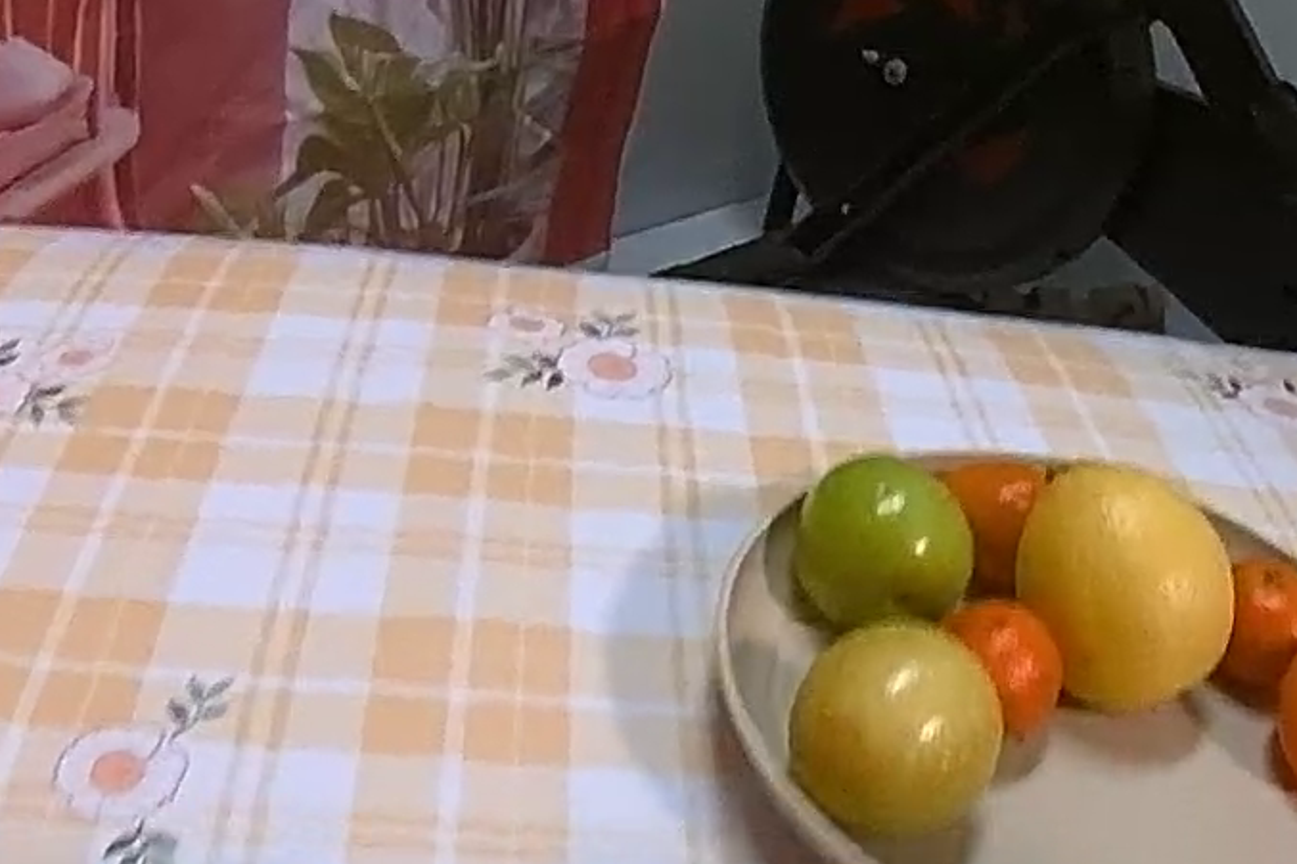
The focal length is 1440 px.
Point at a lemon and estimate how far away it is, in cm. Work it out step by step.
Pixel: (1115, 556)
Opposite edges: (1069, 469), (1183, 693)
Size in pixels = √((1183 - 1069)² + (693 - 469)²) = 251 px
Actual size ≈ 6.2 cm
Depth = focal length × actual size / size in pixels = 1440 × 6.2 / 251 = 35.6 cm
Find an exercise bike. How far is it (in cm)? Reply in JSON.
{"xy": [966, 10], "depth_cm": 131.5}
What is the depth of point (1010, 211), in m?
1.404
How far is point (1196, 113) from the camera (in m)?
1.250
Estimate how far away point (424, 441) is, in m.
0.419
